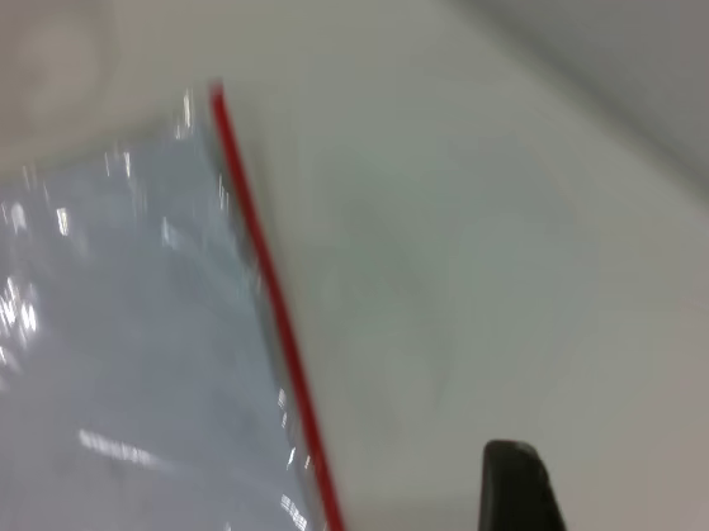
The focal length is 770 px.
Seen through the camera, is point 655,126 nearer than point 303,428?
No

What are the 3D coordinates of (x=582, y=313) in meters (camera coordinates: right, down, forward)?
(0.146, 0.031, 0.498)

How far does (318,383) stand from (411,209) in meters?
0.131

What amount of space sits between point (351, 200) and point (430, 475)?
183 mm

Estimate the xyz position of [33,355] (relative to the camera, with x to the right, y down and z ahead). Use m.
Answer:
(-0.197, 0.055, 0.474)

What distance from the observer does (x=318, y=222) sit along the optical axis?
0.507 meters

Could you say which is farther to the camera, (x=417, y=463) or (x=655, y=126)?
(x=655, y=126)

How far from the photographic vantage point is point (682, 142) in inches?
20.96

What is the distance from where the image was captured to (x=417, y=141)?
528 millimetres

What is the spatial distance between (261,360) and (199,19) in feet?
0.819

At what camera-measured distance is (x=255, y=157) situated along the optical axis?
1.703 ft

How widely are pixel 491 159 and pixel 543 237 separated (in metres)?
0.064

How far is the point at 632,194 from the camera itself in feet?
1.723

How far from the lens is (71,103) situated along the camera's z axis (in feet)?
1.720

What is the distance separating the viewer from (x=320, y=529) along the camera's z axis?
45.2 centimetres

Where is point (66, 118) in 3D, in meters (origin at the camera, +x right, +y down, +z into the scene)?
(-0.192, -0.098, 0.521)

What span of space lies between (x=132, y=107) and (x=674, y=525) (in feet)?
1.424

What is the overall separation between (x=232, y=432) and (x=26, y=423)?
12.3 centimetres

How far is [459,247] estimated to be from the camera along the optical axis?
1.664 feet

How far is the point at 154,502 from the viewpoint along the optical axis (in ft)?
1.483
